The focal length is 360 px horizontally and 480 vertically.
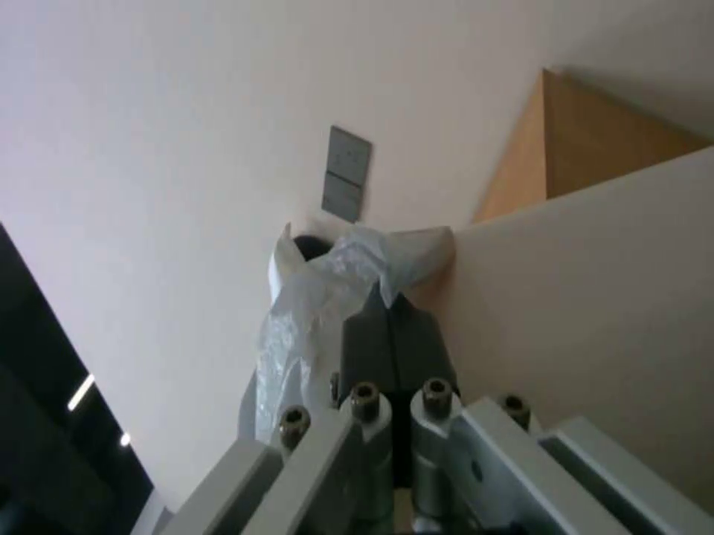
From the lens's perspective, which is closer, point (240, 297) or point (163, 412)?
point (240, 297)

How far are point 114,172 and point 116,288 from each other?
0.56m

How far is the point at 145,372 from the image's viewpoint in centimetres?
183.8

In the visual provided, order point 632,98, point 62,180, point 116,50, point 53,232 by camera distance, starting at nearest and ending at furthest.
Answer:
point 632,98 < point 116,50 < point 62,180 < point 53,232

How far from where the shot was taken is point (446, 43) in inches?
23.17

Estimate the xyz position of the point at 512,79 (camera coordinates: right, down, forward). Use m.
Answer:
(0.250, -0.233, 0.585)

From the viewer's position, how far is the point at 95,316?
163.8cm

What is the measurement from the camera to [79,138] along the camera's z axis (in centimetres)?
101.0

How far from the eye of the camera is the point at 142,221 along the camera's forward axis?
1136 millimetres

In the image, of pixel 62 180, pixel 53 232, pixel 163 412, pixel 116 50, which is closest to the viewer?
pixel 116 50

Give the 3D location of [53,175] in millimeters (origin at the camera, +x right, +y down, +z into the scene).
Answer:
(-980, -227, 1151)

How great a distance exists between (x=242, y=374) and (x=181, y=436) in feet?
3.32

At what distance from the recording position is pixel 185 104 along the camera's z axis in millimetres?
829

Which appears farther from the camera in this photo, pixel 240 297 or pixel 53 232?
pixel 53 232

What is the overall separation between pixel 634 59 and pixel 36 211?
1768 mm

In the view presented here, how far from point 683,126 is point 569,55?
19.2 cm

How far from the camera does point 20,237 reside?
1.46m

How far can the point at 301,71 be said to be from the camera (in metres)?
0.70

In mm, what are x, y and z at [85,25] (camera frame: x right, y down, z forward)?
(-606, -408, 794)

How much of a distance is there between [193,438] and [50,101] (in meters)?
1.66

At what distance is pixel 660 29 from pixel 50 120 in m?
1.38

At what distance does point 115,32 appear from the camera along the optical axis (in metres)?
0.78

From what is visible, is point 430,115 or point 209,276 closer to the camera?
point 430,115
